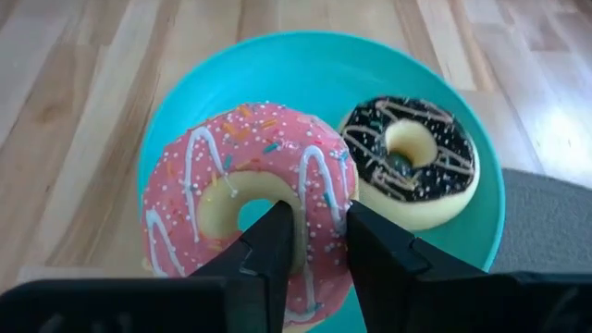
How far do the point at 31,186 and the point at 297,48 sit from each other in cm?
19.0

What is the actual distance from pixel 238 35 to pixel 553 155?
0.834ft

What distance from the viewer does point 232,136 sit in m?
0.104

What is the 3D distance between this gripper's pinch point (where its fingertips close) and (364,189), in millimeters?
52

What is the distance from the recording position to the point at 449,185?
154 millimetres

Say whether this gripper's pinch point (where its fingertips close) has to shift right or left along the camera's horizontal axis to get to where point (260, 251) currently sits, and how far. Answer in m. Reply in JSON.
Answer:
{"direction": "left", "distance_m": 0.018}

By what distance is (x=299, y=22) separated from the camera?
0.861ft

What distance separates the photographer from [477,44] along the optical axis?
0.860ft

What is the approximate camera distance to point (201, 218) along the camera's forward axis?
102mm

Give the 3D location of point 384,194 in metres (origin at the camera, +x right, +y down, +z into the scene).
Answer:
(0.045, 0.015, 0.152)

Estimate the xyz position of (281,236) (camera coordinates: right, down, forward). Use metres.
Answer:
(-0.003, 0.018, 0.077)

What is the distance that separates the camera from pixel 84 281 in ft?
0.114

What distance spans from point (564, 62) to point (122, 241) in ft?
1.196

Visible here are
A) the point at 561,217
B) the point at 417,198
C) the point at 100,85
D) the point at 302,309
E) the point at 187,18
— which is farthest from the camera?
the point at 187,18

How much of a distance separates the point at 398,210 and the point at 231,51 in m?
0.147

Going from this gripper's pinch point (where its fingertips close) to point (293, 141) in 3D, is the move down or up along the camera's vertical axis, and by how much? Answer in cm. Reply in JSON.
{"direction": "up", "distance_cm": 2.6}

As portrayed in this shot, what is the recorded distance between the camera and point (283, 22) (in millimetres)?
261

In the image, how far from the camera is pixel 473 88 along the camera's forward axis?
23.7 centimetres

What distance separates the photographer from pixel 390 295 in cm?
6.7

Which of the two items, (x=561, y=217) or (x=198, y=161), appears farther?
(x=561, y=217)

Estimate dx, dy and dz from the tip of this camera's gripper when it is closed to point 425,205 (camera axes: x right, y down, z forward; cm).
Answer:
(5.6, 0.2, 4.2)

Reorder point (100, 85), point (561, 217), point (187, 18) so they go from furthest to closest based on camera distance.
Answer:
point (187, 18), point (100, 85), point (561, 217)

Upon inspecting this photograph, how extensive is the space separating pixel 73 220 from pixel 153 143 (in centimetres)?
6.4

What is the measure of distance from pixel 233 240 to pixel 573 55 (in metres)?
0.331

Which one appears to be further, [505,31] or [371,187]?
[505,31]

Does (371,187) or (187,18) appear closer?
(371,187)

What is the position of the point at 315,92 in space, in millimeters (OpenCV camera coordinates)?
(16, -52, 218)
